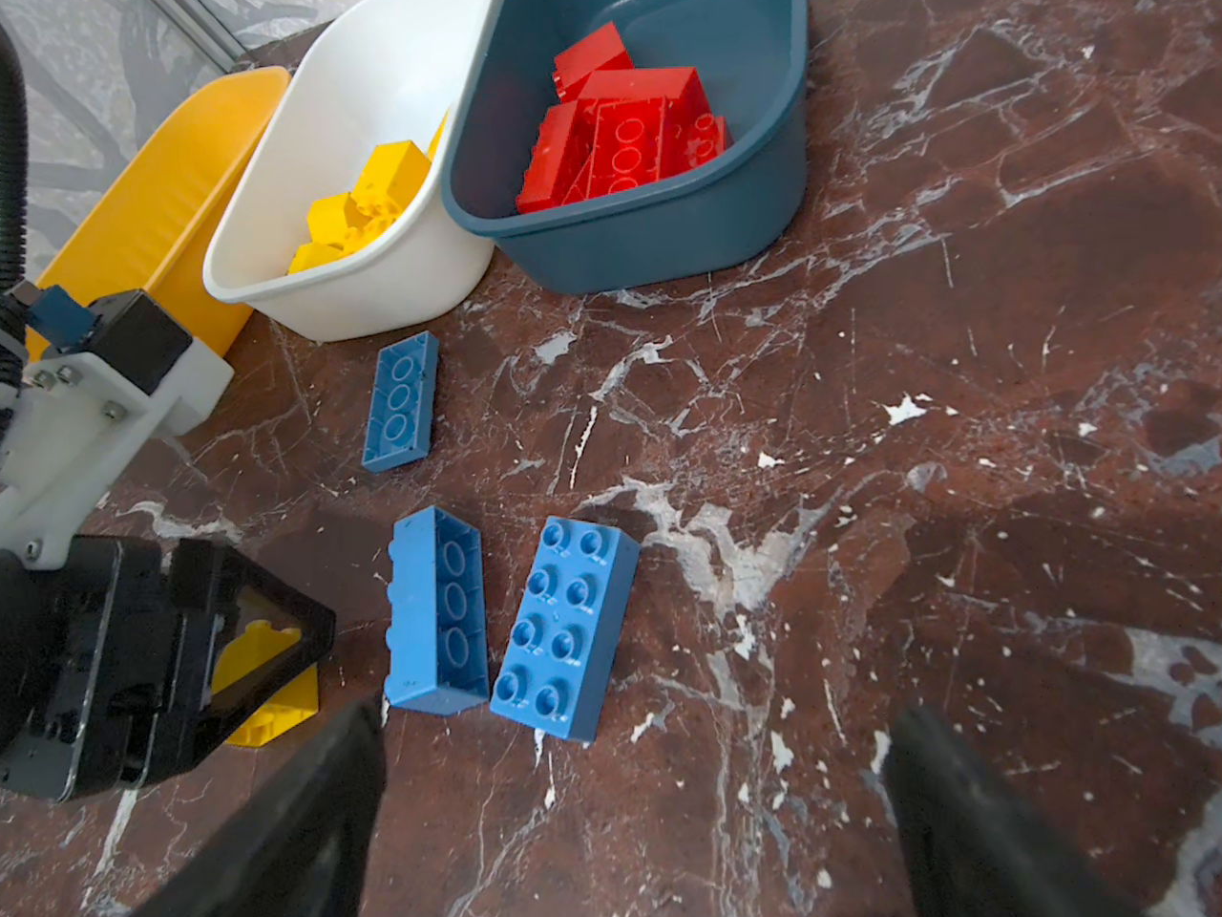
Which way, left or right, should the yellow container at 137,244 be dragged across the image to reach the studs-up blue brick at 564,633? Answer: Right.
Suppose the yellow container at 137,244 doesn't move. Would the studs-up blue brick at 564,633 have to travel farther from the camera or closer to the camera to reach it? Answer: Farther.
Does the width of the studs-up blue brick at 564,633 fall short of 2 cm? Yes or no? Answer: No.
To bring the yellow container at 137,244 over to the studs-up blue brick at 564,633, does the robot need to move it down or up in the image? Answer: Down.
